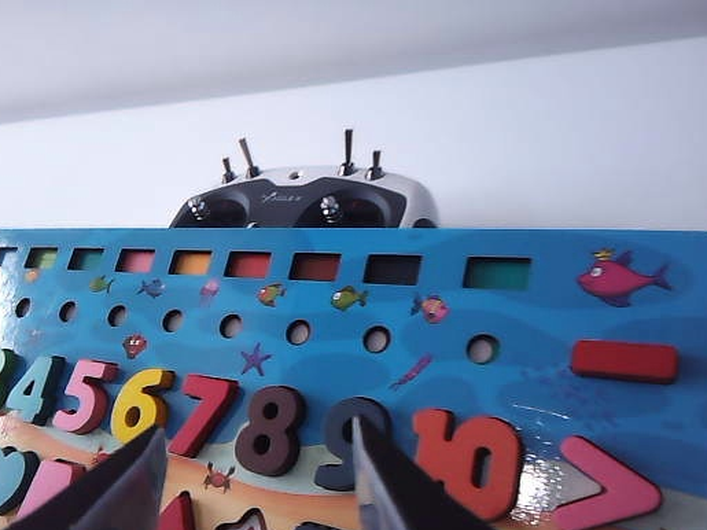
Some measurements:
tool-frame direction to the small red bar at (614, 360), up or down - Down.
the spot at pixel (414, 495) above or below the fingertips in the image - Below.
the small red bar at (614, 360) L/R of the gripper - Right.
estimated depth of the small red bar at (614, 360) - 0.218 meters.
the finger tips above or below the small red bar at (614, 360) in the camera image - Below.
